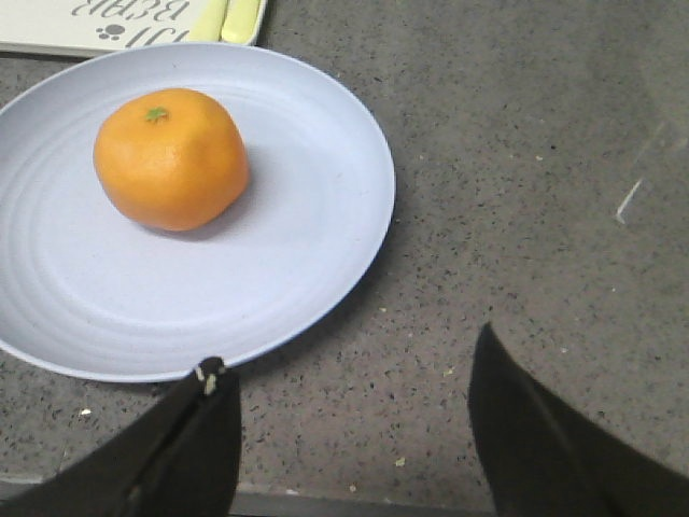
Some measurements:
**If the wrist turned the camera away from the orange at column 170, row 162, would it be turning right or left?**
Right.

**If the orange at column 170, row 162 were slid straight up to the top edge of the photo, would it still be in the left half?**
Yes.

